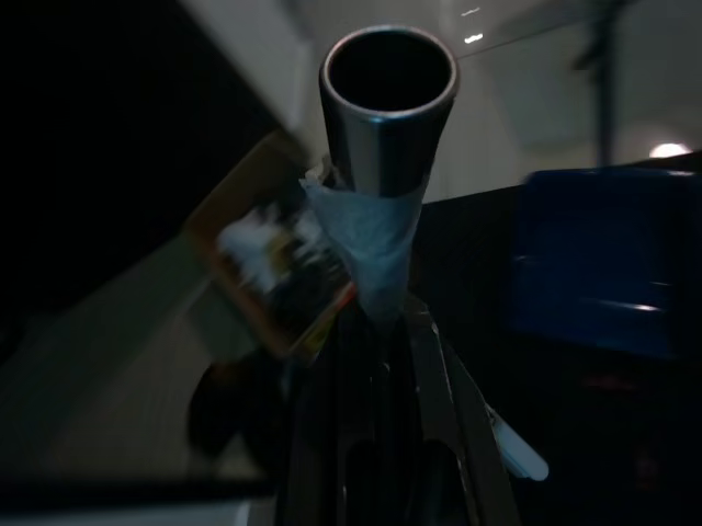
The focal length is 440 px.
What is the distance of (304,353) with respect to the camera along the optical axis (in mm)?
676

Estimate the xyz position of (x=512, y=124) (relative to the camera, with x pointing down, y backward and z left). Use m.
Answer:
(-0.266, -0.821, -0.305)

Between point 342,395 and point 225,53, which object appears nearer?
point 342,395

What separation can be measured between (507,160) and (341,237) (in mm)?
806

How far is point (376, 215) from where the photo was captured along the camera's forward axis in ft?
0.210

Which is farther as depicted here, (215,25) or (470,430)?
(215,25)

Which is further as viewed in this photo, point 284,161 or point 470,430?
point 284,161

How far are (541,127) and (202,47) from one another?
0.620 meters

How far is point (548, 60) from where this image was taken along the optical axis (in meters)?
0.844

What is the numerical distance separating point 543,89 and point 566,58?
78 millimetres

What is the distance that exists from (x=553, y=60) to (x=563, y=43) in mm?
44

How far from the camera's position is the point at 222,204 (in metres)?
0.871

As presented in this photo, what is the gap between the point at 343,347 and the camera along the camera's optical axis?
0.259ft

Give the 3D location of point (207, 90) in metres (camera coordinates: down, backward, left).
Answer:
(-0.325, -0.810, 0.266)

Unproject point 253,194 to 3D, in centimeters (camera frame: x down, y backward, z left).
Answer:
(-14.4, -89.7, 19.8)

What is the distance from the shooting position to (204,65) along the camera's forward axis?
0.773 metres

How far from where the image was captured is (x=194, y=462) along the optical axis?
0.784 metres

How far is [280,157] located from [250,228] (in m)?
0.173

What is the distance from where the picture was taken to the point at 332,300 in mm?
704

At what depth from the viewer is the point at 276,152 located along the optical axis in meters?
0.869
